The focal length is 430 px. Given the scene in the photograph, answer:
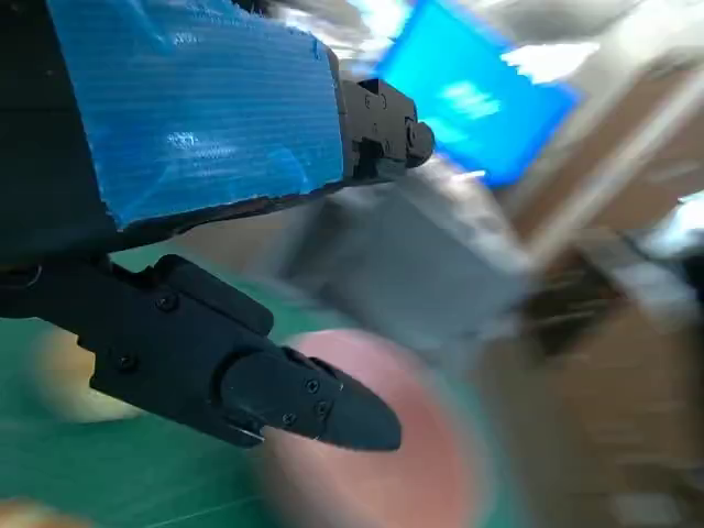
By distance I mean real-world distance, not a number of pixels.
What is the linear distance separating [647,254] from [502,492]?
91.54 inches

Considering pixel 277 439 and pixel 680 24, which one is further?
pixel 680 24

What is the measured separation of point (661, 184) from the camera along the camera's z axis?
8.193ft

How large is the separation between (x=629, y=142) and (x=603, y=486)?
233.4 centimetres

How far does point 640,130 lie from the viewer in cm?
293.8

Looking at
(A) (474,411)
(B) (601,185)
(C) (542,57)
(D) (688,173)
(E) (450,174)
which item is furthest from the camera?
(C) (542,57)

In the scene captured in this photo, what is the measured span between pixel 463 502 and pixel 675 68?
147.49 inches

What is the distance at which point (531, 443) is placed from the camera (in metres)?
1.957

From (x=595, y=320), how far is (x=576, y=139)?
1.911 meters

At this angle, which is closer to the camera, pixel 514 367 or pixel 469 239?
pixel 469 239

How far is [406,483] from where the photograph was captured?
0.391m

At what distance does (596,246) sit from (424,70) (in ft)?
6.883

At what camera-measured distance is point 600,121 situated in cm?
344.5

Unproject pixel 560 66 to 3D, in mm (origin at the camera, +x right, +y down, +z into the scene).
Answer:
(1893, -1808, 3857)

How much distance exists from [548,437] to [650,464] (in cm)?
44.8

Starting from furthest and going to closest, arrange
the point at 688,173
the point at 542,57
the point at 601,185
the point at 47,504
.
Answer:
the point at 542,57 → the point at 601,185 → the point at 688,173 → the point at 47,504

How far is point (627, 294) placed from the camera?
7.521 feet

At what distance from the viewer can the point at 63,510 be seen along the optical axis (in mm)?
259

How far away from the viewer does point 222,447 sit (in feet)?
1.163

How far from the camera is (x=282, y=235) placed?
164.5cm

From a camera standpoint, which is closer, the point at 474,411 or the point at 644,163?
the point at 474,411

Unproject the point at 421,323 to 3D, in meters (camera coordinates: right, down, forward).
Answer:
(0.199, 0.160, 1.206)

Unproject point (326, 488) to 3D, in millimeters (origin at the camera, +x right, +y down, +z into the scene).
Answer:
(-15, 137, 264)
